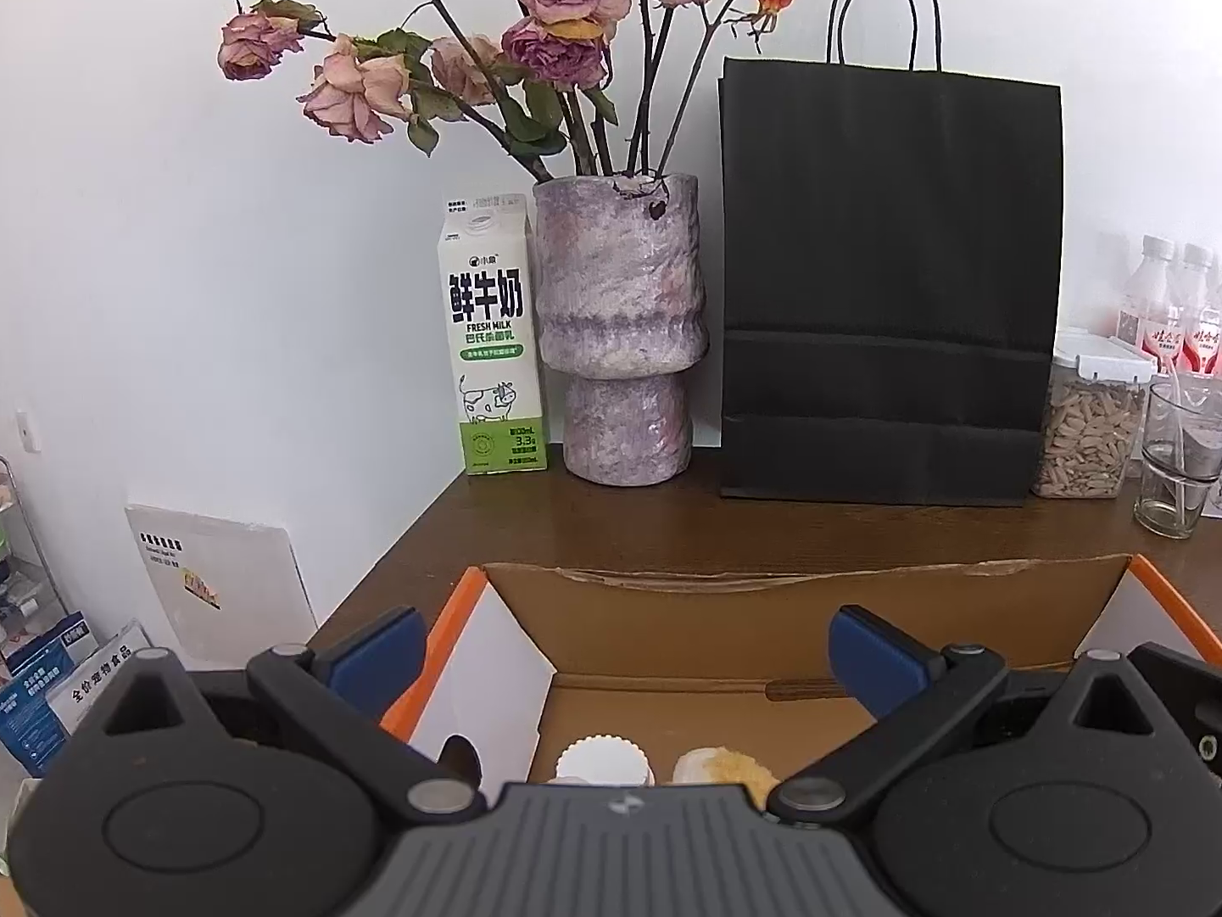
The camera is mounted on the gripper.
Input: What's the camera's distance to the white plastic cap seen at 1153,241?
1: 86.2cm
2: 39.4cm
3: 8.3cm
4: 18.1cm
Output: 2
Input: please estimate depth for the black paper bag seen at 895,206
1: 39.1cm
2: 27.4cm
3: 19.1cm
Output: 1
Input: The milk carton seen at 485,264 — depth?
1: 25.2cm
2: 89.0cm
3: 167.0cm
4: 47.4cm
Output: 4
